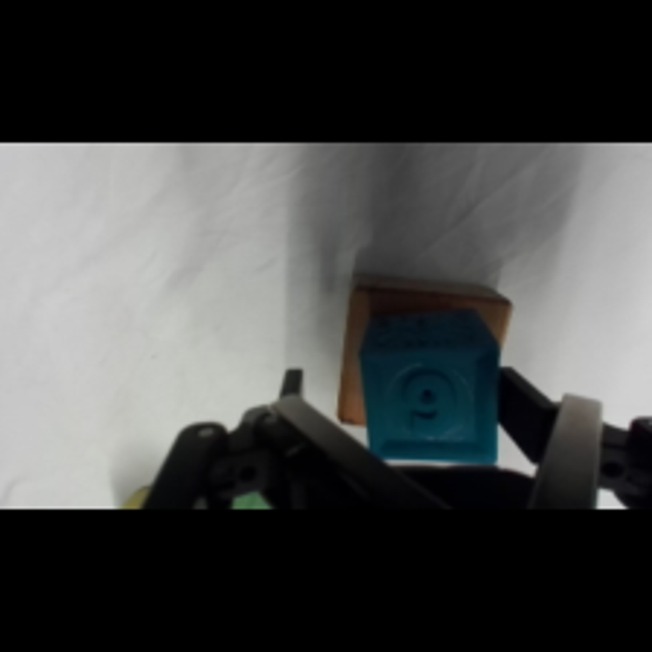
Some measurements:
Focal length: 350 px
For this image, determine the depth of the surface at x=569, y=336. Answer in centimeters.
22.5 cm.
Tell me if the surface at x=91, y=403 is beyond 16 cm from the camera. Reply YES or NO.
YES.
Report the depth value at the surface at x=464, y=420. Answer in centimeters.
14.1 cm.
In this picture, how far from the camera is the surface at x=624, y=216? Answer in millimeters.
201 mm.
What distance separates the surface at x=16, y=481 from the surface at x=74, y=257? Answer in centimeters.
21.3 cm.
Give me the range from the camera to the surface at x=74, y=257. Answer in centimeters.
23.5 cm.
